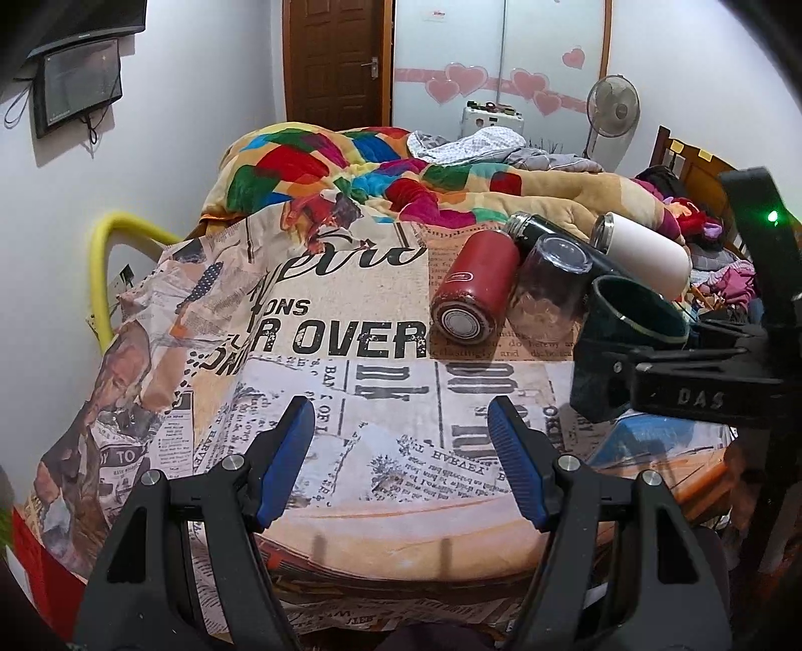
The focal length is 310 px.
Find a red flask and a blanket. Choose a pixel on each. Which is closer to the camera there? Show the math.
Red flask: at (469, 306), depth ≈ 23.0 cm
Blanket: at (285, 161), depth ≈ 61.8 cm
Depths: 23.0 < 61.8
Answer: red flask
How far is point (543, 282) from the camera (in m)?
0.242
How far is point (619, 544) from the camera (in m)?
0.050
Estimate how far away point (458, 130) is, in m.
1.799
